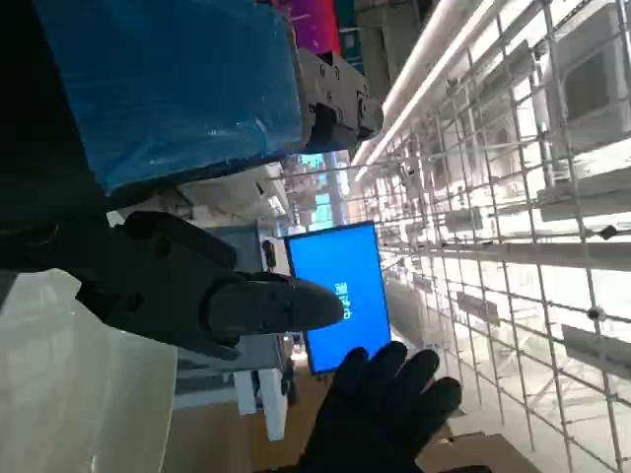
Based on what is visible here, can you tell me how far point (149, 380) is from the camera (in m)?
0.40

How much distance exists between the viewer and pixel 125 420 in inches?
14.49

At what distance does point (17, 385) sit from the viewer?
9.90 inches

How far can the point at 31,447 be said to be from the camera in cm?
25.5

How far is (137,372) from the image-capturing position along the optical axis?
1.305 ft

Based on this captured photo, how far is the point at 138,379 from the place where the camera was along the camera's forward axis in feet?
1.29
